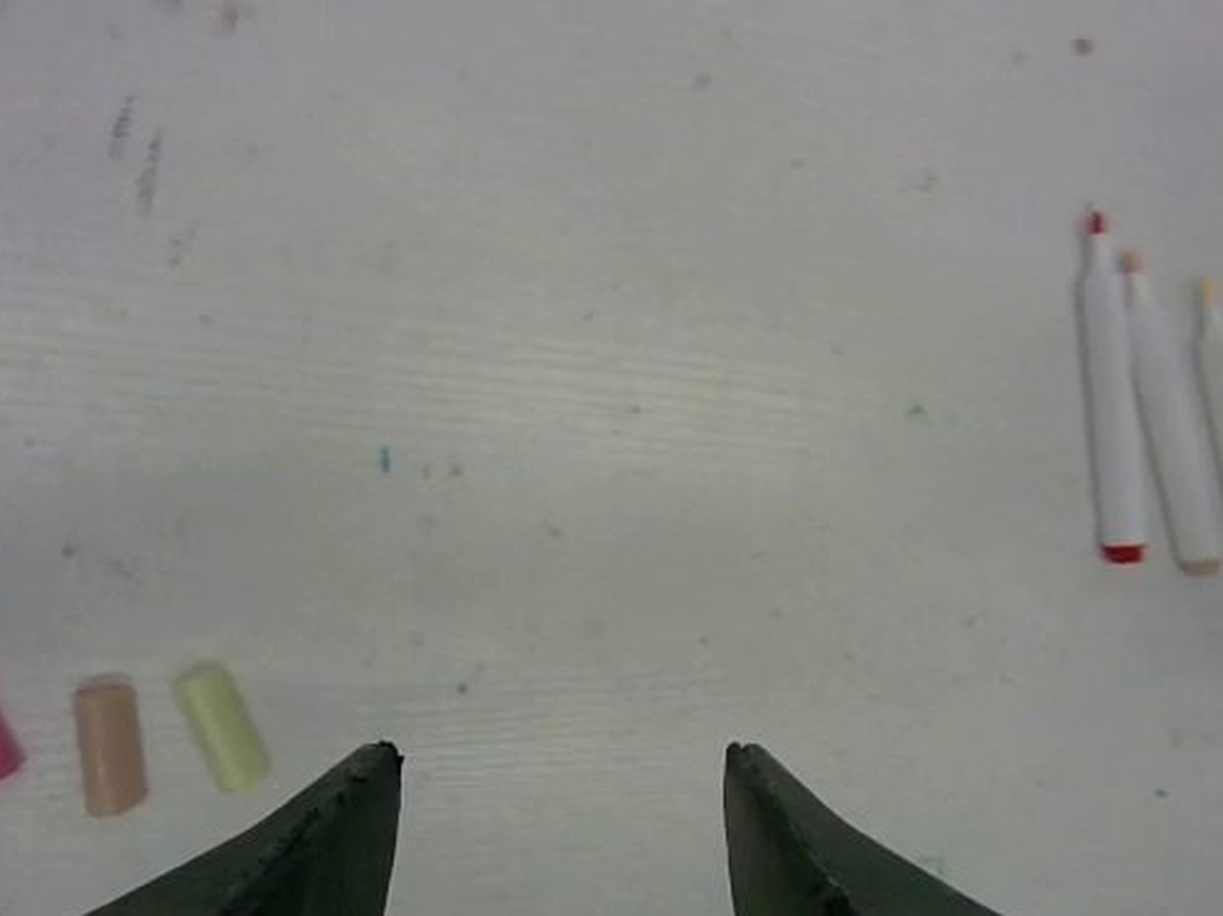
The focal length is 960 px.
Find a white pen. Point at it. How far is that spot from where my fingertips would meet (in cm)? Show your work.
Where the fingertips would meet: at (574, 757), depth ~ 14.8 cm
White pen: at (1179, 444), depth ~ 31.4 cm
Ahead = object depth - fingertip depth = 31.4 - 14.8 = 16.6 cm
Right of the fingertips ~ 19.1 cm
Down from the fingertips ~ -7.5 cm
Total distance = sqrt(ahead**2 + right**2 + down**2) = sqrt(16.6**2 + 19.1**2 + (-7.5)**2) = 26.4 cm
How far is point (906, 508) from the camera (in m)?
0.295
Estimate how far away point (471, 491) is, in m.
0.255
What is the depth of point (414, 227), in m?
0.242
